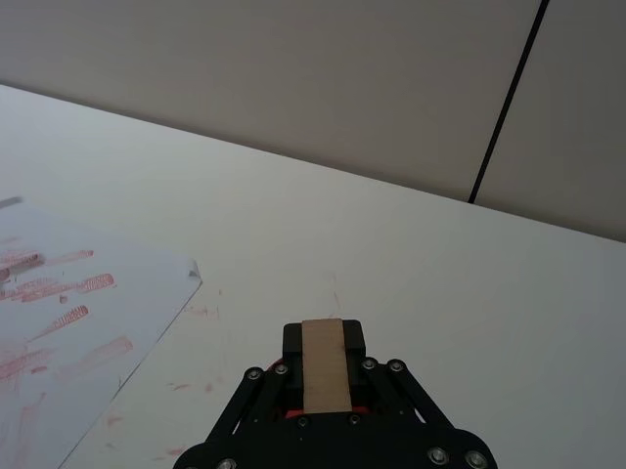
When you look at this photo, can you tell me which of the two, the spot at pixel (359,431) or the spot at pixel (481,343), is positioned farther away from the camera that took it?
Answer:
The spot at pixel (481,343)
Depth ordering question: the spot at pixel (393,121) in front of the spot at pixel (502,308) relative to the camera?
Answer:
Nope
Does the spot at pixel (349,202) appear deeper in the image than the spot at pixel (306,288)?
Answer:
Yep
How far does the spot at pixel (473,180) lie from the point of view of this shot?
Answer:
About 31.9 cm
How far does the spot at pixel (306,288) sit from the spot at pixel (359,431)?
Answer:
About 15.9 cm
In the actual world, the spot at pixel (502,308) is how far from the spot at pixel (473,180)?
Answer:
About 11.7 cm
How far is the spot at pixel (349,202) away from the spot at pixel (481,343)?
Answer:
About 14.7 cm
